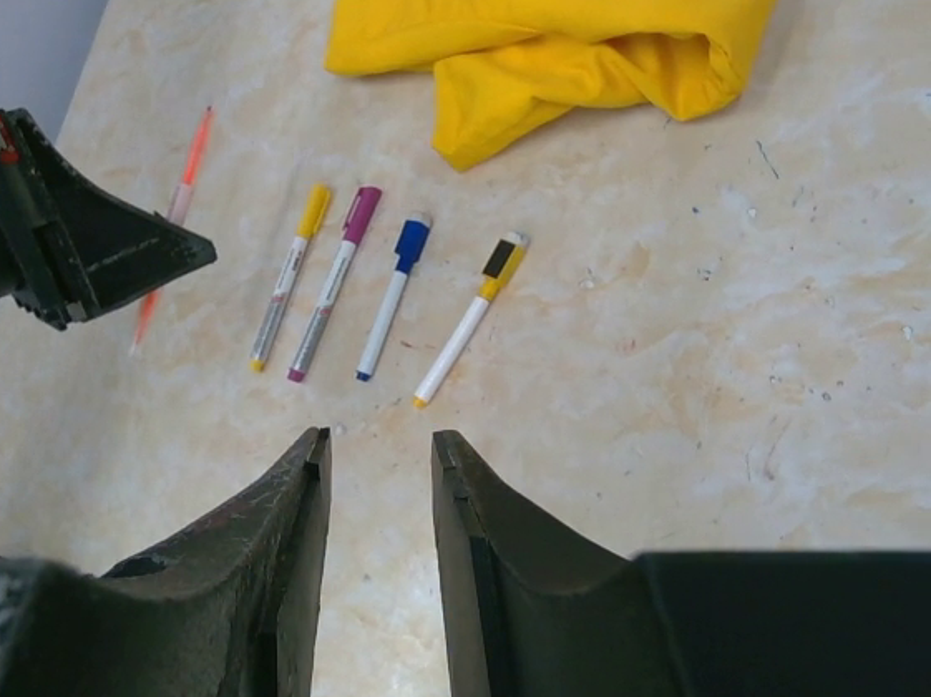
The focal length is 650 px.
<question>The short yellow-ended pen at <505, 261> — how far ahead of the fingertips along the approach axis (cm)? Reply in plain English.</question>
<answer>Only counting the approach direction, the short yellow-ended pen at <505, 261> is forward of the fingertip plane by 19 centimetres.</answer>
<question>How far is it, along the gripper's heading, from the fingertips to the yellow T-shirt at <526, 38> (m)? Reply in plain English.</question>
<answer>Depth-wise, along the approach, the yellow T-shirt at <526, 38> lies in front of the fingers by 0.30 metres.</answer>
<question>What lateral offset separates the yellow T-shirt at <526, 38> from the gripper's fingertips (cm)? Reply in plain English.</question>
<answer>The left/right displacement of the yellow T-shirt at <526, 38> relative to the tool tip is 8 centimetres to the right.</answer>
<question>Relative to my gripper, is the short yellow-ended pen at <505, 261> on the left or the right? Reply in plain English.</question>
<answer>The short yellow-ended pen at <505, 261> lies to the gripper's right.</answer>
